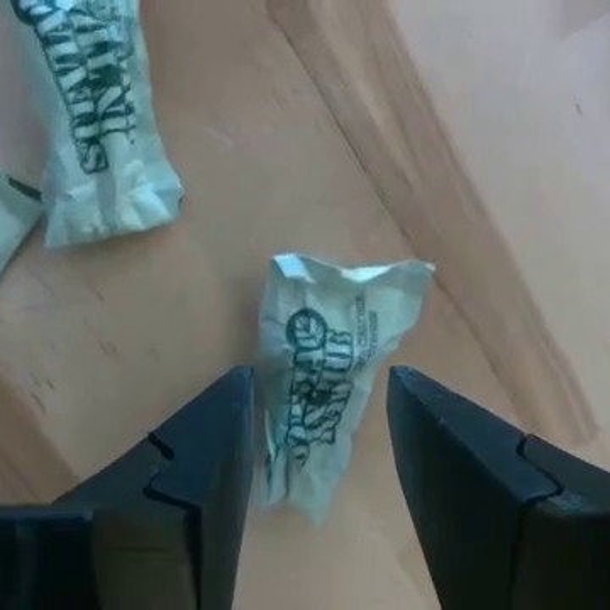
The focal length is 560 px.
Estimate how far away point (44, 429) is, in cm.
10.6
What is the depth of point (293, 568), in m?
0.12
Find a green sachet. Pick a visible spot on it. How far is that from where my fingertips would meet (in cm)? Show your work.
Where the fingertips would meet: at (336, 397), depth ≈ 10.9 cm
Green sachet: at (331, 393), depth ≈ 10.8 cm
Forward = object depth - fingertip depth = 10.8 - 10.9 = -0.1 cm
Right of the fingertips ≈ -0.1 cm
Down from the fingertips ≈ -0.1 cm
Total distance = sqrt(forward^2 + right^2 + down^2) = sqrt((-0.1)^2 + (-0.1)^2 + (-0.1)^2) = 0.2 cm
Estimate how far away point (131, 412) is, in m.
0.11
